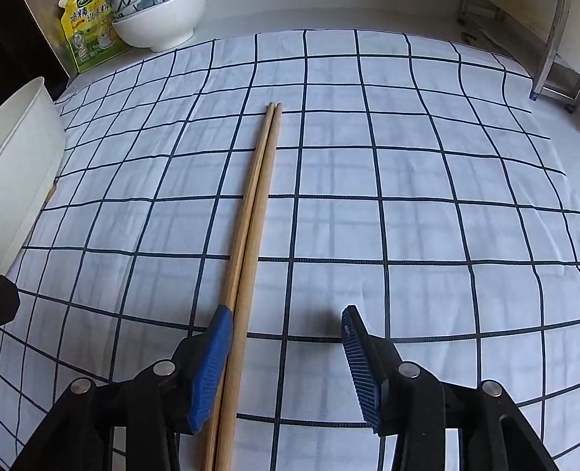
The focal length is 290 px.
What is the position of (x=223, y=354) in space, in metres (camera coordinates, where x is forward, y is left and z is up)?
(0.099, 0.025, -0.044)

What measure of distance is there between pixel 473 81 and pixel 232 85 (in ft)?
0.730

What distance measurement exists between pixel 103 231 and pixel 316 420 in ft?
0.572

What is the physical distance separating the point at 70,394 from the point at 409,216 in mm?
168

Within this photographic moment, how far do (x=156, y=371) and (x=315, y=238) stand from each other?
102 millimetres

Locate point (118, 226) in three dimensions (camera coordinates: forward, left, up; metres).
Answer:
(0.168, 0.114, 0.007)

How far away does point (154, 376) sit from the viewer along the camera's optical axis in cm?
6.9

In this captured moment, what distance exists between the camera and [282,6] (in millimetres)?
339

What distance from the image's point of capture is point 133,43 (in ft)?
0.940

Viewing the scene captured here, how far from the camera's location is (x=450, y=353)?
112 millimetres

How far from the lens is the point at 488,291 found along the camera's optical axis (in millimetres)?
122

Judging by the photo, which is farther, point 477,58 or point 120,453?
point 477,58

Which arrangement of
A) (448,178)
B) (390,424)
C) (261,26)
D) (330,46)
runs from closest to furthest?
(390,424) → (448,178) → (330,46) → (261,26)

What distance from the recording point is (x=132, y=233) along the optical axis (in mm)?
165

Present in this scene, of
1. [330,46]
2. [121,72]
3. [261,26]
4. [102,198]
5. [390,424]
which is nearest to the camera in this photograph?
[390,424]

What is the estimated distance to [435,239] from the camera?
0.141 metres

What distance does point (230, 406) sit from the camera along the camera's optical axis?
111 millimetres

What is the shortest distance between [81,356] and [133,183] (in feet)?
0.406

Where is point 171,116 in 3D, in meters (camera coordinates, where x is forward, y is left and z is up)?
(0.220, 0.102, 0.104)

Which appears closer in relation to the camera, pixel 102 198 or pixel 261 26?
pixel 102 198

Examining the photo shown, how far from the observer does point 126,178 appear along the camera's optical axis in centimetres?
18.9

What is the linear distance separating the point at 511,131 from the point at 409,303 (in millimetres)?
180

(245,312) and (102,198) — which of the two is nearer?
(245,312)
